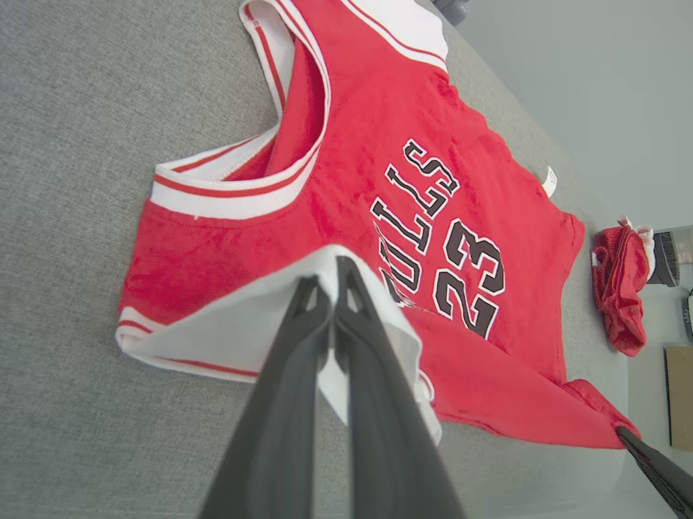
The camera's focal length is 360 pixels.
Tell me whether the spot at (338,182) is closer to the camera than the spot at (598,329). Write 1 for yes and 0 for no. 1
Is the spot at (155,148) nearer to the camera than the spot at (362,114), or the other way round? The spot at (155,148)
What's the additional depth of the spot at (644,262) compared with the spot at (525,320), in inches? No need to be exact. 6 inches
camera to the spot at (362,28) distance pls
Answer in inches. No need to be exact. 10 inches
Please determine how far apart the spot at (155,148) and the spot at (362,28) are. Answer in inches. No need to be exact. 7 inches
